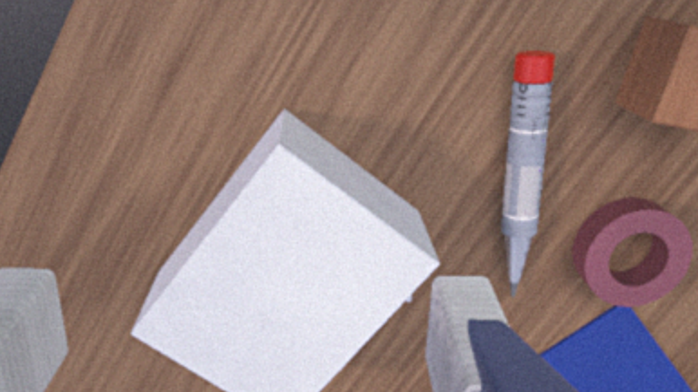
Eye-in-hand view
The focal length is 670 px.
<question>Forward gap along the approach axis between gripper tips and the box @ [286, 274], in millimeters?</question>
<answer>162 millimeters</answer>
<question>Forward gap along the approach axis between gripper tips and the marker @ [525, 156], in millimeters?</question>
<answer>215 millimeters</answer>
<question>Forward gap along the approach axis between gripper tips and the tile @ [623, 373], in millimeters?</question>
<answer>228 millimeters</answer>
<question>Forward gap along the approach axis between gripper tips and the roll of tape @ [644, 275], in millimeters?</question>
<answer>221 millimeters</answer>
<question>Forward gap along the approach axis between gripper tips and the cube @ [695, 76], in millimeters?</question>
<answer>192 millimeters</answer>
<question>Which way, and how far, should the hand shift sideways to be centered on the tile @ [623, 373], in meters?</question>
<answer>right: 0.192 meters</answer>
